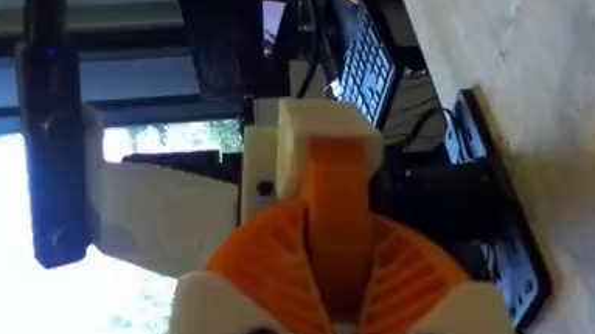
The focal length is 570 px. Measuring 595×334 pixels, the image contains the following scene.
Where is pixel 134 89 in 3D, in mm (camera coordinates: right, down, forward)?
(-859, -409, 3106)

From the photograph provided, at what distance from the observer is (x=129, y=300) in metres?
2.478

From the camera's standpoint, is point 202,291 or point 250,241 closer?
point 202,291

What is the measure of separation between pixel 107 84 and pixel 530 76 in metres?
3.004

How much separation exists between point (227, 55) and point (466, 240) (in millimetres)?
1669

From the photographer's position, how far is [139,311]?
2.453m

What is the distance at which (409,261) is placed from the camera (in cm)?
16.7

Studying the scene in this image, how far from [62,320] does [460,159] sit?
7.607 feet

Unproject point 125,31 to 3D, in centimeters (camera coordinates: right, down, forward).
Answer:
(-91.5, -71.9, 314.5)

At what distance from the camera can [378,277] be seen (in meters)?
0.167

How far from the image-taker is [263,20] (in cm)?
194.5

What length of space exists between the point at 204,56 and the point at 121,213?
1.766m

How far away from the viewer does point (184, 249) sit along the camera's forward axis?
29.5 centimetres

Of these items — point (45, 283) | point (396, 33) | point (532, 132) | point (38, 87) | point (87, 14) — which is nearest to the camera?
point (38, 87)

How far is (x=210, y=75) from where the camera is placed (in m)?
2.050

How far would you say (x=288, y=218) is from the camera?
0.595 feet

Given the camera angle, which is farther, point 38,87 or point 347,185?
point 38,87

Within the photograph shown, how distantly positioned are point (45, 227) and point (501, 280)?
31.6cm

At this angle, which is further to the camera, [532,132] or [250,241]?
[532,132]

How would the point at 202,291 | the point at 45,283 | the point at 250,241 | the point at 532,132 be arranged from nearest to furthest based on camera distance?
the point at 202,291
the point at 250,241
the point at 532,132
the point at 45,283

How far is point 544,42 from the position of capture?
350 mm

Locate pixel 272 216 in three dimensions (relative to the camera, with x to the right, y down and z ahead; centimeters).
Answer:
(-0.8, 1.6, 18.3)

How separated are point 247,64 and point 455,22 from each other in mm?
1547
